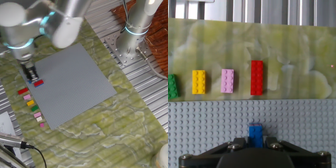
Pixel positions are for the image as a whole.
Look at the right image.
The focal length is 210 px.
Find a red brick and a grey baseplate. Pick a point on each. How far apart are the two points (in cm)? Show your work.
Red brick: at (256, 76), depth ~ 28.2 cm
Grey baseplate: at (178, 130), depth ~ 28.0 cm
Gap in the image plane ~ 12.6 cm
Depth gap = 28.2 - 28.0 = 0.2 cm
Total distance = sqrt(gap in the image plane**2 + depth gap**2) = sqrt(12.6**2 + 0.2**2) = 12.6 cm
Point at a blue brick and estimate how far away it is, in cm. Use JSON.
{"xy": [255, 132], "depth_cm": 25.7}
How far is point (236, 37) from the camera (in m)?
0.294
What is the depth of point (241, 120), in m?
0.284
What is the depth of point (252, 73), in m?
0.282
